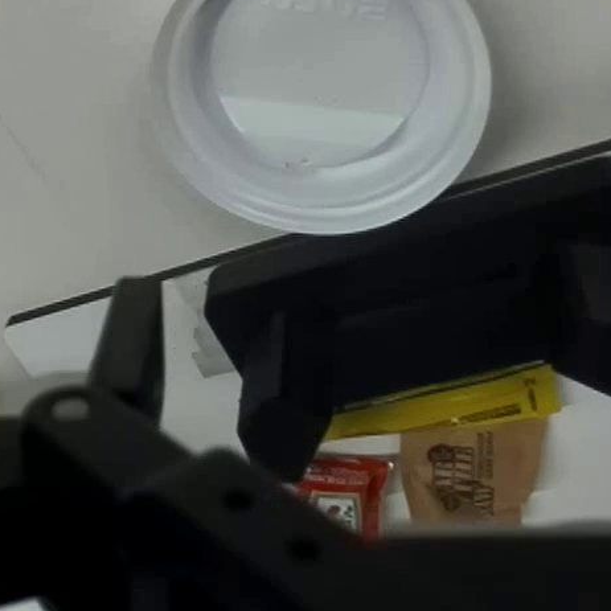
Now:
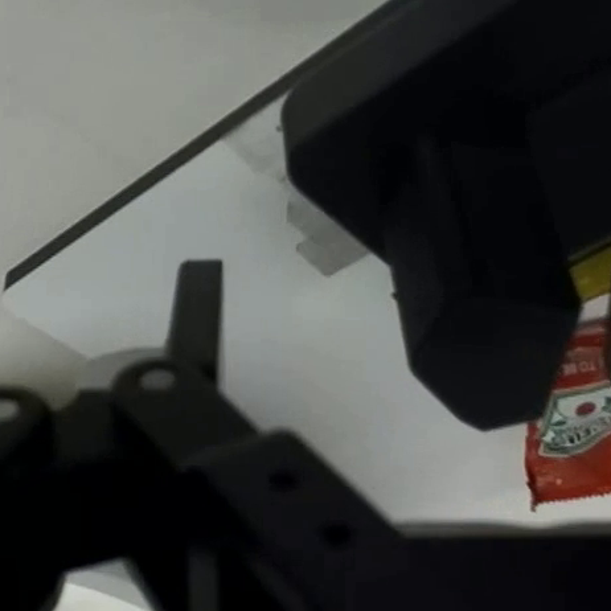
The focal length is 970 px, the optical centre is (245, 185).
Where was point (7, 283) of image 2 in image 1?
[9, 322]
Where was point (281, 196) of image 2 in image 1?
[194, 321]
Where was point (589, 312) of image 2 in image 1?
[350, 448]
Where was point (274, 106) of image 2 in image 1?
[207, 270]
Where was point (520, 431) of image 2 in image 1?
hidden
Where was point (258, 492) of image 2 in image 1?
on the gripper
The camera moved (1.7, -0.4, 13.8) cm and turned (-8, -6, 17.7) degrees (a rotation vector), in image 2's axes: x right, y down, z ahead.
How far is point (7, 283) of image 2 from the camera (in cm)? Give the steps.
Same point in image 1: (9, 322)
Lens distortion: small
With the camera's turn undone = (9, 322) rotated by (8, 6, -17.7) degrees = (146, 234)
Shift in x = 146 - 7 = 139 px
Pixels from centre = 146 - 245 = -99 px
Depth = (focal length · move right - pixels from centre · move ahead) / shift = (970 · 1.7 - (-99) · 13.8) / 139 = (1649 - (-1366.2)) / 139 = 3015.2 / 139 = 21.7 cm
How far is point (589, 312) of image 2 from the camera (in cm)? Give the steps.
Same point in image 1: (350, 448)
Lens distortion: small
With the camera's turn undone = (350, 448) rotated by (8, 6, -17.7) degrees = (504, 254)
Shift in x = 504 - 589 = -85 px
Pixels from centre = 504 - 245 = 259 px
Depth = (focal length · move right - pixels from centre · move ahead) / shift = (970 · 1.7 - 259 · 13.8) / (-85) = (1649 - 3574.2) / (-85) = -1925.2 / (-85) = 22.6 cm
